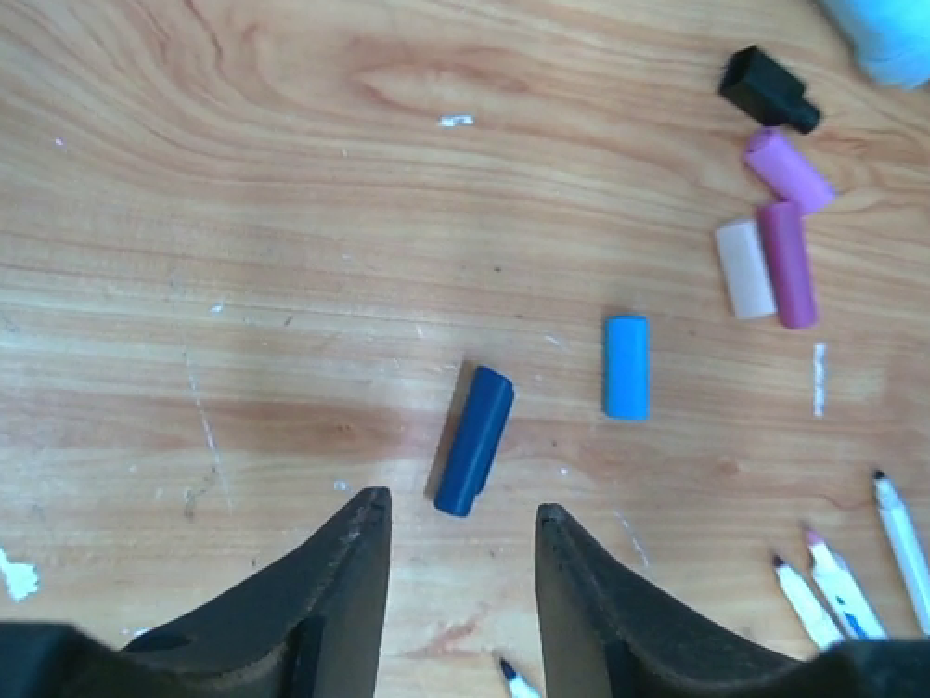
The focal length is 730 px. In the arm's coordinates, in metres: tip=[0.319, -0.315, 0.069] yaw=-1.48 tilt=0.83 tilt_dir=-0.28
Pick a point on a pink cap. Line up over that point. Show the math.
Pink cap: pixel (773, 158)
Spot straight below the gripper: (386, 469)
Error right in the image ≈ 0.118 m
Error up in the image ≈ 0.095 m
Image right, in the arm's axes = (cos(yaw), sin(yaw)) = (cos(-1.48), sin(-1.48)) = (0.091, -0.996)
Image up, in the arm's axes = (-sin(yaw), cos(yaw)) = (0.996, 0.091)
Move = error right × image right + error up × image up = 0.118 × (0.091, -0.996) + 0.095 × (0.996, 0.091) = (0.105, -0.109) m
Goal = tip + move = (0.319, -0.315) + (0.105, -0.109) = (0.424, -0.424) m
Distance to move = √(0.105² + (-0.109)²) = 0.151 m
Lined up before moving (within 0.02 m)? 0.151 ≥ 0.02, so no
